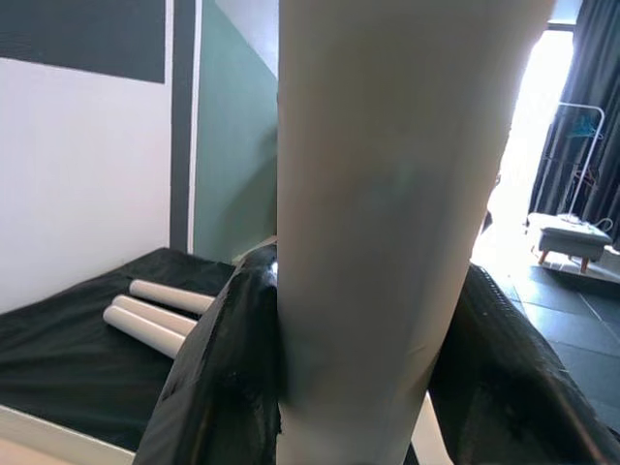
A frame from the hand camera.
What depth does the camera see the point at (394,372) at? I need it in inches. Answer in JSON. Answer: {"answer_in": 2.6}
the point at (173,68) further than 60 in from cam
Answer in JSON. Answer: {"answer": false}
In this image, which is closer: the point at (271,282) or the point at (186,192)? Answer in JSON. Answer: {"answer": "point at (271,282)"}
1.4 in: is the point at (232,336) farther than that from the camera? Answer in JSON. Answer: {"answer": true}
What's the depth of the point at (390,230) in this frame? I need it in inches. Answer in JSON. Answer: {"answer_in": 2.1}
What's the range from the camera to the point at (471,340)? I need it in inches. Answer in JSON. Answer: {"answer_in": 2.4}
Now find how far the point at (173,68) is from the point at (186,192). I need it in inches. Answer in JSON. Answer: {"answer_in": 10.4}
